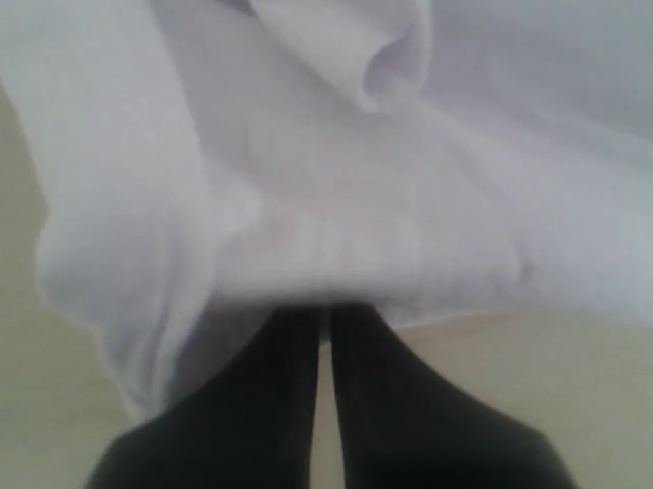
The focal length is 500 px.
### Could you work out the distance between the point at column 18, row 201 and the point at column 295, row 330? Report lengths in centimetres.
7.6 cm

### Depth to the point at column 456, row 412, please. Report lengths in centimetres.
6.7 cm

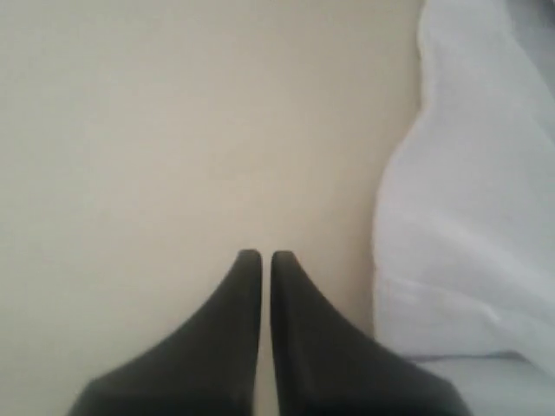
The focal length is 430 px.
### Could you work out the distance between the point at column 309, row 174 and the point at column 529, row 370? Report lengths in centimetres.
11.1 cm

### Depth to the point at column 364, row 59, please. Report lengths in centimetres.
20.7 cm

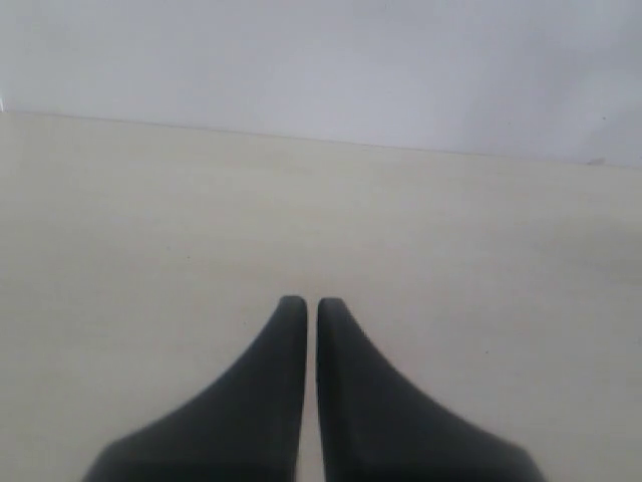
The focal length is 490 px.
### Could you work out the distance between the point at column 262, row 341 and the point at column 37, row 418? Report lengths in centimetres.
28.1 cm

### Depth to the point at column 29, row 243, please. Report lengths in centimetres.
44.5 cm

